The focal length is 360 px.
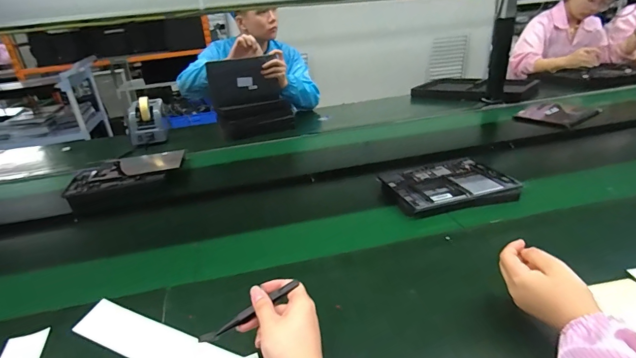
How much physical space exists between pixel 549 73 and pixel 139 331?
6.138ft

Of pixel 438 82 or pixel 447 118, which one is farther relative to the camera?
pixel 438 82

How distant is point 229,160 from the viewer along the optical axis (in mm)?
1107

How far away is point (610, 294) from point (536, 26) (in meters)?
1.60

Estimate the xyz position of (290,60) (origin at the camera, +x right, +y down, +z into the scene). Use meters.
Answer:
(-0.123, -0.508, 1.516)

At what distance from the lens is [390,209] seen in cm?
76.7

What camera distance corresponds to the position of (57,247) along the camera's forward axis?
74.2 centimetres

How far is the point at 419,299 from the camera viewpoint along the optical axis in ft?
1.75

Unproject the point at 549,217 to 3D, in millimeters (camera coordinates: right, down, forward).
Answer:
(439, 73, 725)

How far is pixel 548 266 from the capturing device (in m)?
0.46

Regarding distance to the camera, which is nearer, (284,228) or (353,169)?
(284,228)

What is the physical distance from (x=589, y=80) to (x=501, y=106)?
432 mm

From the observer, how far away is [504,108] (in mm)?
1354

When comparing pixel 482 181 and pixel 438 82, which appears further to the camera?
pixel 438 82

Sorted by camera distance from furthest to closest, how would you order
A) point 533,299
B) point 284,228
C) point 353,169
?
point 353,169
point 284,228
point 533,299

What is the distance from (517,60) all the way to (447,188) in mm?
1316

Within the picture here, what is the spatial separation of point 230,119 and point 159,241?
22.37 inches

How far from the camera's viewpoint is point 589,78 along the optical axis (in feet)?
4.85

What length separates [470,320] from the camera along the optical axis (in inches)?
19.71

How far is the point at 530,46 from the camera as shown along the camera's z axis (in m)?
1.75

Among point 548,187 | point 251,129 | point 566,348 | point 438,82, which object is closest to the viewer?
point 566,348

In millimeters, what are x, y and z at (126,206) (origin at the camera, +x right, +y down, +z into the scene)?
(-466, 65, 835)

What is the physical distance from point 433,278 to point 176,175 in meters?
0.71
